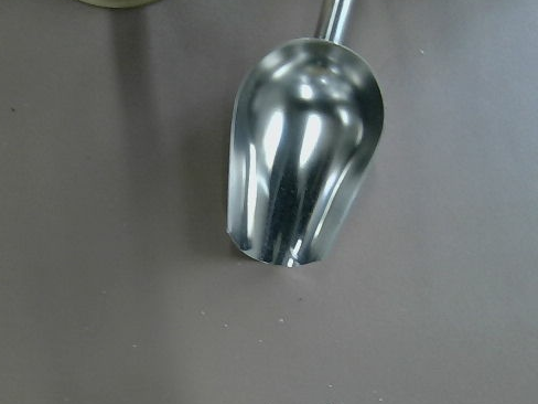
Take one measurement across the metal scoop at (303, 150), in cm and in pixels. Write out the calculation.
True size ≈ 17.1 cm
Endpoints: (289, 266), (321, 15)
Size in the image = √((321 - 289)² + (266 - 15)²) = 253 px
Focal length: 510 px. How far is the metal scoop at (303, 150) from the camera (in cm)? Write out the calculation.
Depth = focal length × true size / size in the image = 510 × 17.1 / 253 = 34.5 cm
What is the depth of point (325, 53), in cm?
33.1
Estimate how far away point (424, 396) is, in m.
0.37
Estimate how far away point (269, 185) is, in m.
0.35
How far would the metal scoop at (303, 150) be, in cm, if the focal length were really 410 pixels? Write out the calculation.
Depth = focal length × true size / size in the image = 410 × 17.1 / 253 = 27.7 cm
